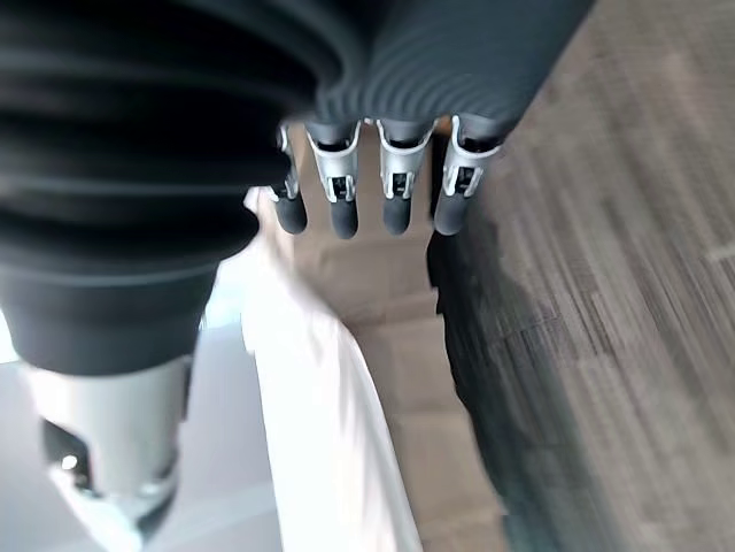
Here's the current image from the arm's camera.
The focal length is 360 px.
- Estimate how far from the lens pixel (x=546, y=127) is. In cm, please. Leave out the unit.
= 74.0
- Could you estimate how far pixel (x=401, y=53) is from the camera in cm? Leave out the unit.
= 6.7
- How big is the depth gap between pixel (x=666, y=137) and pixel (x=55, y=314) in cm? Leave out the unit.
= 48.4
